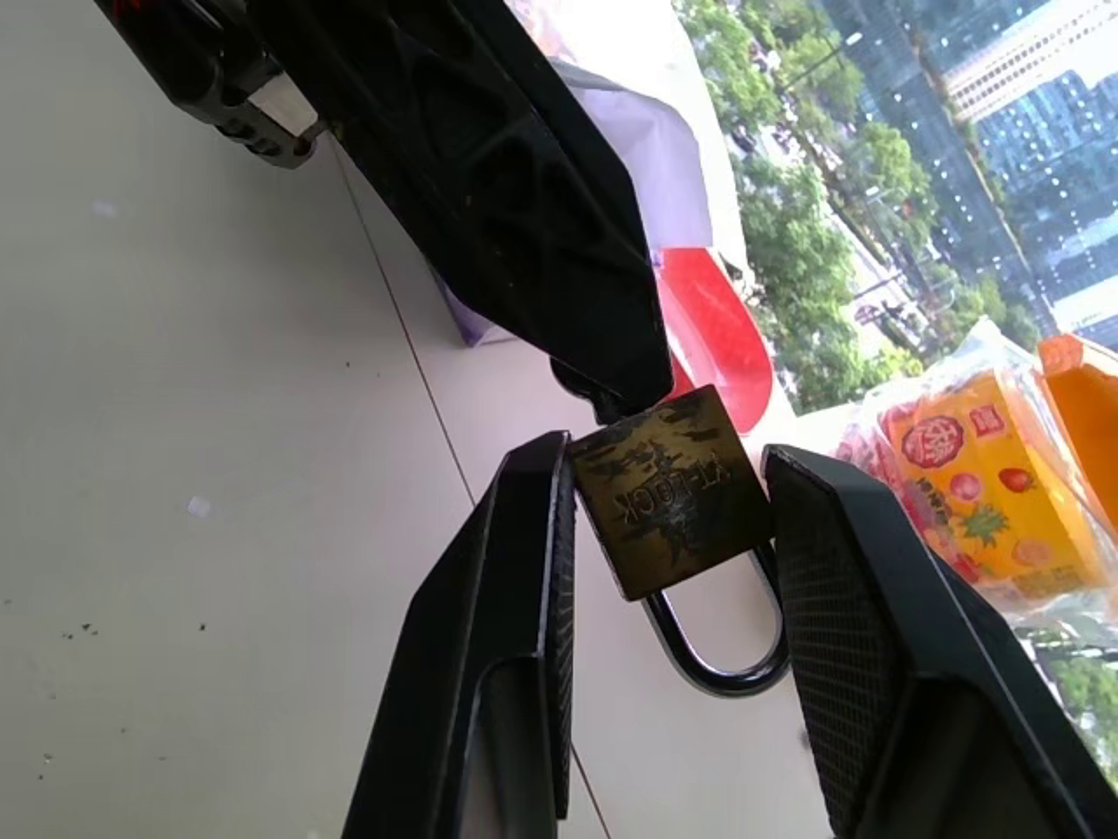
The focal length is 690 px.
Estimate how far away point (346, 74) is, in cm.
8.7
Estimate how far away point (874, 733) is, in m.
0.062
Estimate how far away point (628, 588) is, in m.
0.100
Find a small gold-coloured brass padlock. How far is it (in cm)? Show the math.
Pixel: (673, 497)
Opposite edges: (638, 415), (704, 568)
Span in pixels = sqrt((704 - 638)^2 + (568 - 415)^2) = 167 px
Actual span: about 2.4 cm
Distance from the camera = focal length * actual span / span in pixels = 690 * 2.4 / 167 = 9.9 cm
